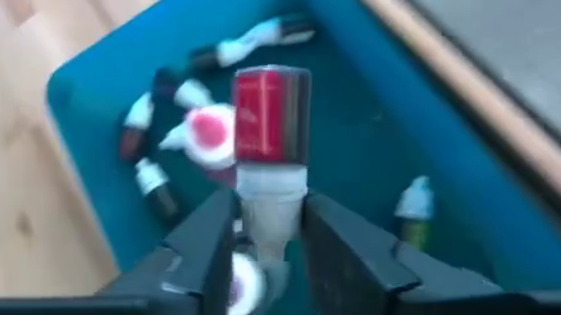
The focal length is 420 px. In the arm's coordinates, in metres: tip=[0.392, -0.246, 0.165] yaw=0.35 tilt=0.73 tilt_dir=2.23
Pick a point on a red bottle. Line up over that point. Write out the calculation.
Red bottle: at (270, 117)
Spot straight below the gripper: (277, 213)
Error right in the picture ≈ 0.002 m
Error up in the picture ≈ 0.018 m
Picture right, in the arm's axes = (cos(yaw), sin(yaw)) = (cos(0.35), sin(0.35)) = (0.939, 0.343)
Picture up, in the arm's axes = (-sin(yaw), cos(yaw)) = (-0.343, 0.939)
Move = error right × picture right + error up × picture up = 0.002 × (0.939, 0.343) + 0.018 × (-0.343, 0.939) = (-0.004, 0.018) m
Target = tip + move = (0.392, -0.246) + (-0.004, 0.018) = (0.388, -0.228) m
Distance to move = √((-0.004)² + 0.018²) = 0.018 m
Lined up to begin with (within 0.02 m)? 0.018 < 0.02, so yes
